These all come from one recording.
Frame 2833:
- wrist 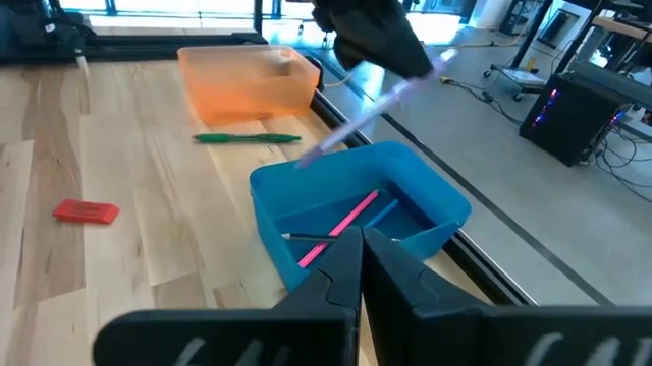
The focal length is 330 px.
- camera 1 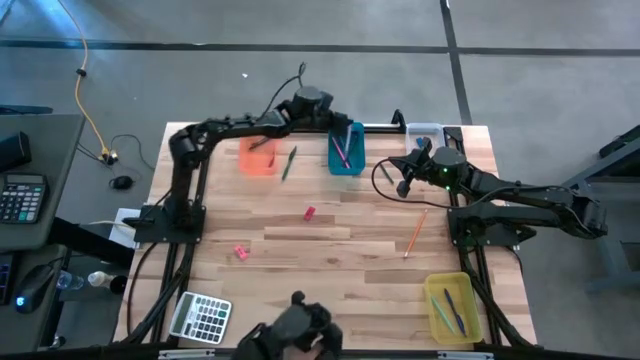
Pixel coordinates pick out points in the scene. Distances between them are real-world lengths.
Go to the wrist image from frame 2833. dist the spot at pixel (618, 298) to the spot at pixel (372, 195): 6 feet
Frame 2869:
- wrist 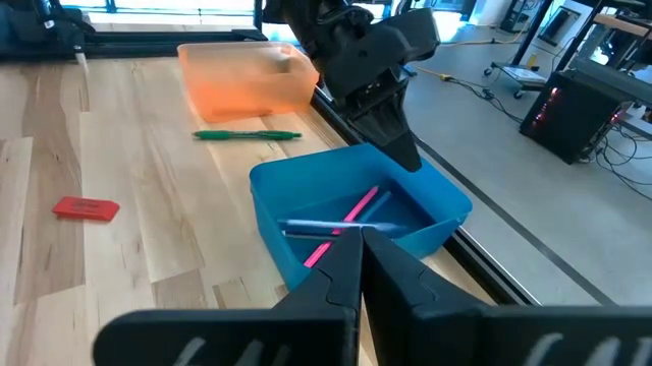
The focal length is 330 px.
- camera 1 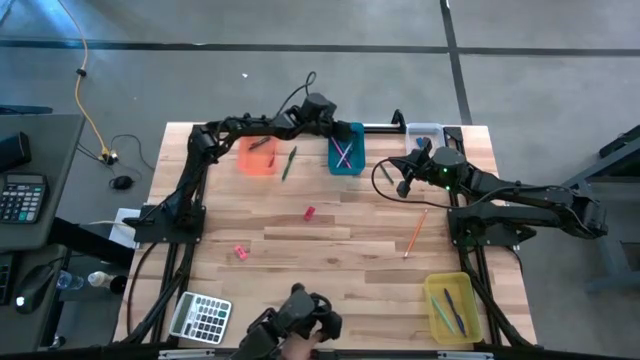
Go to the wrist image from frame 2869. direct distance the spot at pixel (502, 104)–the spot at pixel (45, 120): 11 feet
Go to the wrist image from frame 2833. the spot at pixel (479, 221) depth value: 6 feet
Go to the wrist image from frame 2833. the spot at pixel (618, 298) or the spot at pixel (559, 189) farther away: The spot at pixel (559, 189)
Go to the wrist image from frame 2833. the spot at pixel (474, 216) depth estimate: 6 feet
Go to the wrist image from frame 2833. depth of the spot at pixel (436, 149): 7 feet
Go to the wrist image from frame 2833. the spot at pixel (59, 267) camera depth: 1 foot
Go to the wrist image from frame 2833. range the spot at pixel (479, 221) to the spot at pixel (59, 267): 6 feet
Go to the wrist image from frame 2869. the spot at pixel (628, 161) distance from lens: 8 feet
